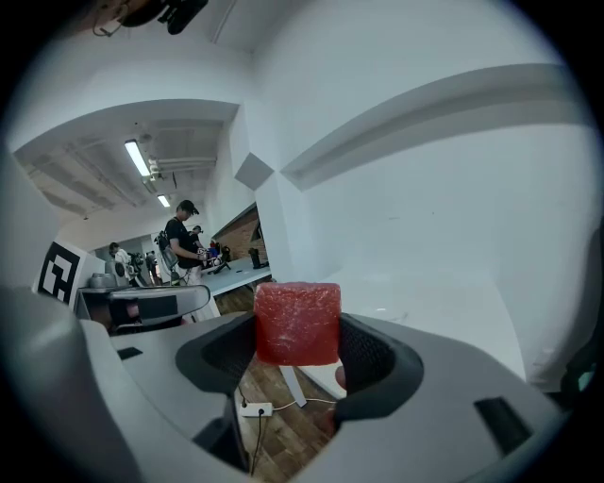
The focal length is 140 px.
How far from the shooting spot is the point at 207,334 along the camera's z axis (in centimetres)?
6.1

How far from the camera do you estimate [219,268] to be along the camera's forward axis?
5.243ft

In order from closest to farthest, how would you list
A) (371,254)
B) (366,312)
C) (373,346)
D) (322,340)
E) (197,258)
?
(373,346) → (322,340) → (366,312) → (371,254) → (197,258)

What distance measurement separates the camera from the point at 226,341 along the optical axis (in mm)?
66

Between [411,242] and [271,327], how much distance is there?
688 millimetres

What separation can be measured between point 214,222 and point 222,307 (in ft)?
8.119

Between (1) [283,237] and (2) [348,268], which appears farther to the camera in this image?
(1) [283,237]

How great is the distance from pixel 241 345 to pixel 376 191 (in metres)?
0.745

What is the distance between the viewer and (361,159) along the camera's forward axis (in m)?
0.633

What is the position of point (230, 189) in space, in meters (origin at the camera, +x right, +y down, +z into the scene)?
(-1.095, -0.816, 2.011)

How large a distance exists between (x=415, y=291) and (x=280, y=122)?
1.198 metres

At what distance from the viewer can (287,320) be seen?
0.095m

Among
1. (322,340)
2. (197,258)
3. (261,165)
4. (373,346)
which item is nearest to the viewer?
(373,346)

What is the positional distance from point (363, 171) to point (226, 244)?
3.808 m

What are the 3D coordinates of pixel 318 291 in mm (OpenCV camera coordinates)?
(13, 36, 100)

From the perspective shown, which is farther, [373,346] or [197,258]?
[197,258]

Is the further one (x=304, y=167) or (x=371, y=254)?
(x=304, y=167)

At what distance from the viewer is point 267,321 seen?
0.315ft

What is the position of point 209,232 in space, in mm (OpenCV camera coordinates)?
(-3400, -335, 4724)

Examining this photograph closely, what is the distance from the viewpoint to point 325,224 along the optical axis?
0.919 metres

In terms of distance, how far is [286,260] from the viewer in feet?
3.361

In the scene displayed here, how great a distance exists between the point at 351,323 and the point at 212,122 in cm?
310.6

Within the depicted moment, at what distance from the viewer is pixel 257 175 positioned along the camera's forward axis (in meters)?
1.002
